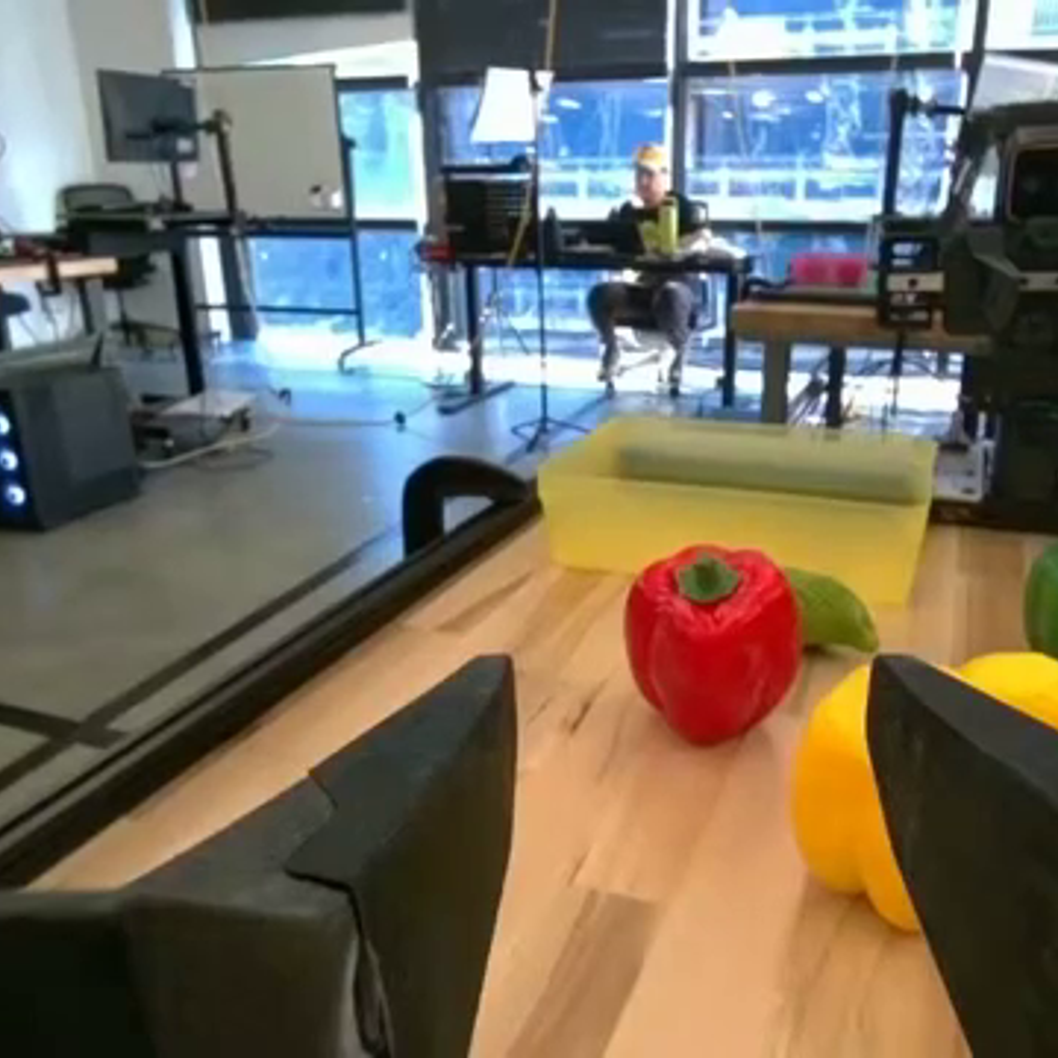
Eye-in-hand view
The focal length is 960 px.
### Can I get the width of the red pepper @ [709, 621]? (in millimetres)
82

### Tell me the distance between the camera and the red pepper @ [709, 621]. (in millimetres)
414

